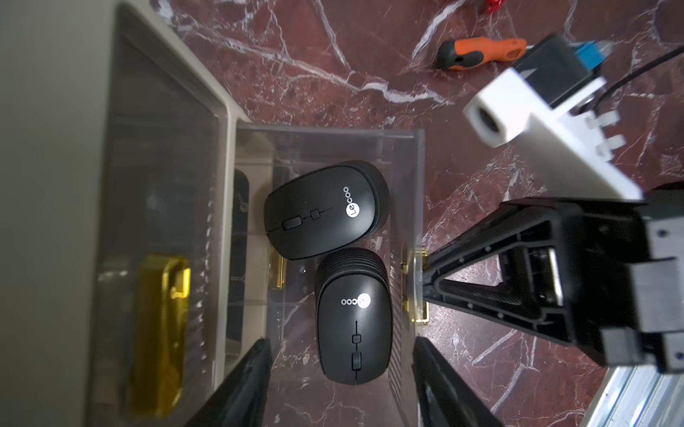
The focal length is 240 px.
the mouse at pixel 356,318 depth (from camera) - 0.171 meters
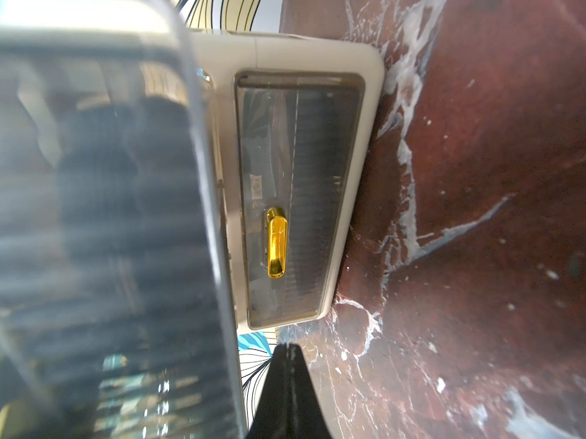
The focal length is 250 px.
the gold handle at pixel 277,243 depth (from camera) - 0.161 meters
